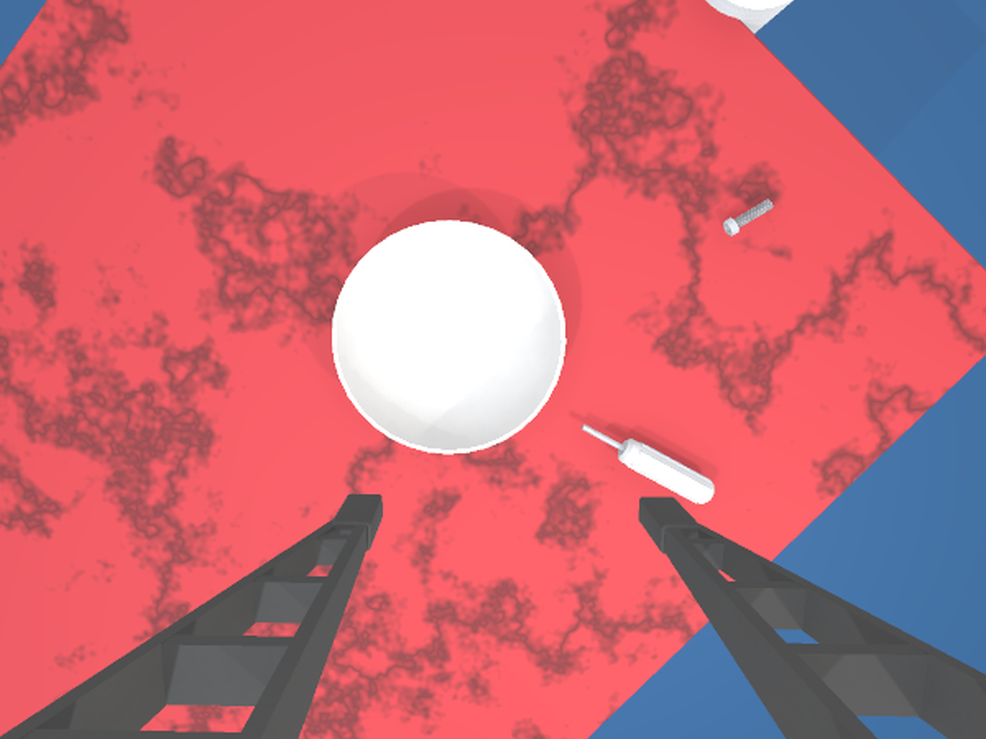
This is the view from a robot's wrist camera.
[request] Is the bolt higher or lower than the gripper's aim point in the wrist camera, and by what distance, in centimetres?
[reply] up by 11
[request] On the wrist camera, does the arm need to shift up or down to be pointed dead at the bowl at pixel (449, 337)?
[reply] up
[request] The screwdriver closer than 80 cm to the fingertips?
[reply] Yes.
[request] What vertical jog, in the end effector's frame, puts the fingertips in line with the spot at pixel (482, 13), in centimetres?
[reply] up by 25
